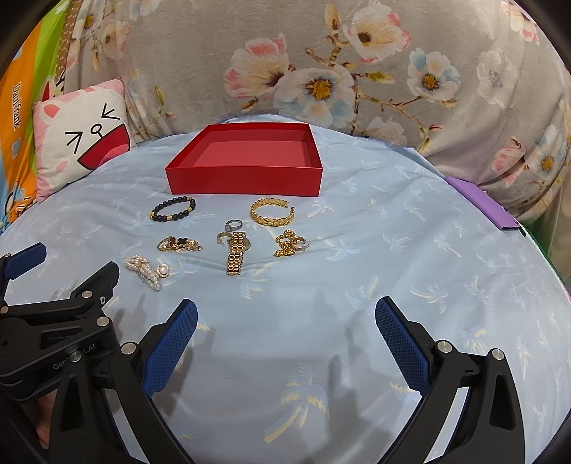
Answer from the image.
* **the surface at (332, 115) to the empty red box located at (246, 168) dist:** 38 centimeters
* **viewer distance to the empty red box located at (246, 168):** 30 centimeters
* **the surface at (427, 87) range from camera:** 39 centimeters
* **the surface at (134, 301) or the surface at (307, 94) farther away:** the surface at (307, 94)
* **the surface at (164, 309) camera distance:** 16 centimeters
* **camera range to the surface at (174, 302):** 17 centimeters
* **the surface at (204, 211) distance to camera:** 28 centimeters
